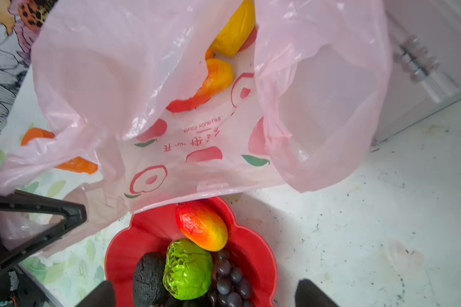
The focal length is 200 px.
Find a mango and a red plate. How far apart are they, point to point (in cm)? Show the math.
Mango: pixel (202, 225), depth ≈ 24.7 cm
Red plate: pixel (259, 260), depth ≈ 25.6 cm
Gap in the image plane ≈ 8.5 cm
Depth gap = 25.6 - 24.7 = 0.9 cm
Distance = √(gap in the image plane² + depth gap²) = √(8.5² + 0.9²) = 8.5 cm
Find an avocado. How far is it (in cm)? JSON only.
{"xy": [149, 284], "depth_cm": 27.8}
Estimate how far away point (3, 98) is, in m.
0.55
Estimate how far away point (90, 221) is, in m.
0.20
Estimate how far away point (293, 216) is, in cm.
27.9
